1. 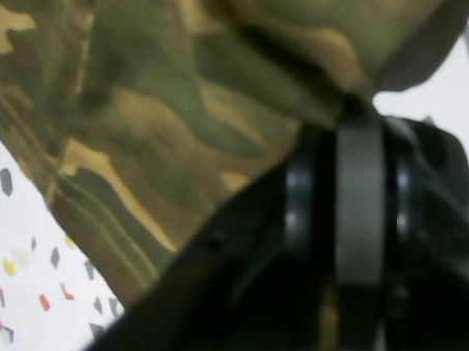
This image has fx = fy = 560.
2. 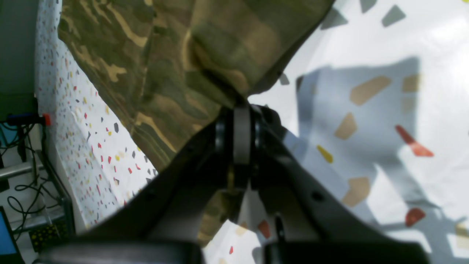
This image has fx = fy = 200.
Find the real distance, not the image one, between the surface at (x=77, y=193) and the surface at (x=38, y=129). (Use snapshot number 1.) roughly 37 mm
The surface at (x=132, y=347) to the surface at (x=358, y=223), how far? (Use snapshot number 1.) Just about 39 mm.
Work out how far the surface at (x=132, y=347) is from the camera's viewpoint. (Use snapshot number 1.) The camera is 70 mm from the surface at (x=132, y=347).
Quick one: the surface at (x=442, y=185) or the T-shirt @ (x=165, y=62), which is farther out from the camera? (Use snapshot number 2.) The T-shirt @ (x=165, y=62).
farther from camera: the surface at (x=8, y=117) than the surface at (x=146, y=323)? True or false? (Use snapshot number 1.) true
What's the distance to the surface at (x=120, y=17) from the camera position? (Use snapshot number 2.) It's roughly 199 mm from the lens.
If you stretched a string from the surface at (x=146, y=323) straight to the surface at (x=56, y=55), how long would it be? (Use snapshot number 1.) I'd say 166 mm.
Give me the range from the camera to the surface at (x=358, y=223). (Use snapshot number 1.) 88 mm or so.
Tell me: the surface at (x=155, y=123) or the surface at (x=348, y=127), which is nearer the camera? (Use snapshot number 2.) The surface at (x=348, y=127), I think.
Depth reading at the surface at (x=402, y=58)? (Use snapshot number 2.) Maybe 80 mm.
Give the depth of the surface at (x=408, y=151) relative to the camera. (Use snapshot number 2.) Estimated at 83 mm.
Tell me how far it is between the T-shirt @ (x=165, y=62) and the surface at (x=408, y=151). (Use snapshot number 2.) That's roughly 172 mm.
